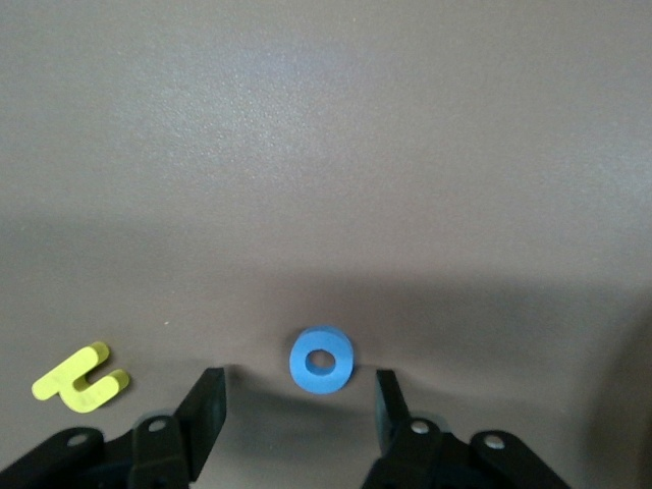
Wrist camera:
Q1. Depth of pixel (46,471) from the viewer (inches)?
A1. It's about 3.7in away.

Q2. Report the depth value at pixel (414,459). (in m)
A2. About 0.098m.

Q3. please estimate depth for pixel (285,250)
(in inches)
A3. That's 6.1in.

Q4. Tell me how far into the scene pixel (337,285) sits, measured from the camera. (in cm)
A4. Looks like 15.6cm.

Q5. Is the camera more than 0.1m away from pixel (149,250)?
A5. Yep.

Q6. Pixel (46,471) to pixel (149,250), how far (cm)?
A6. Just about 8.4cm.

